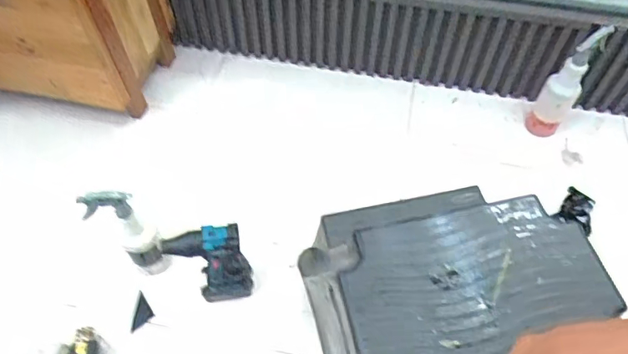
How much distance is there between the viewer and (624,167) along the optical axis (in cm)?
142.8

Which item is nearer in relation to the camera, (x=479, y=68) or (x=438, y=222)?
(x=438, y=222)

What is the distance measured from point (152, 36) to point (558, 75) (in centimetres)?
113.5

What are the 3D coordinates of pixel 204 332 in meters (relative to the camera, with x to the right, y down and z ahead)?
(-0.242, 0.343, 1.083)

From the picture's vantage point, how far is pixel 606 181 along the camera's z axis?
144.4cm

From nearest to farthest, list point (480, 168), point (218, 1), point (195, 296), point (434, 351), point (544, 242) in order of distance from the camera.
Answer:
point (434, 351)
point (544, 242)
point (195, 296)
point (480, 168)
point (218, 1)

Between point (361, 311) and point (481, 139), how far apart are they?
0.832m

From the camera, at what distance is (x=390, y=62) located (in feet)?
4.573

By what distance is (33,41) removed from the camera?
4.042 feet

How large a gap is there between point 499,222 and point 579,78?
0.593 m

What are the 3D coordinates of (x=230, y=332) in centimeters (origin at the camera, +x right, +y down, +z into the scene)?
(-18.3, 34.3, 108.3)

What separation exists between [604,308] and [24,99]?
1540mm

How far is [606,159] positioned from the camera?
1420 mm

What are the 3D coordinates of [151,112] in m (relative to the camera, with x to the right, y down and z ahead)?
(-0.509, -0.203, 1.541)

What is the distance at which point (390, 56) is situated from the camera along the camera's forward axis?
1366 mm

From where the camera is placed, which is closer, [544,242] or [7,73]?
[544,242]

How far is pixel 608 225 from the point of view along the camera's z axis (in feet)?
4.843

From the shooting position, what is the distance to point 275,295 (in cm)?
109.6

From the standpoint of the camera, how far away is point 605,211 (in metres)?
1.456

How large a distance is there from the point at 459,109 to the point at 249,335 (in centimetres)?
80.7

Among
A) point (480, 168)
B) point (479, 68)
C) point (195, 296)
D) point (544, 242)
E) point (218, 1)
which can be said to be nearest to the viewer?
point (544, 242)

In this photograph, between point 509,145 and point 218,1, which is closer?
point 509,145

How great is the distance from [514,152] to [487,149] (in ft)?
0.268
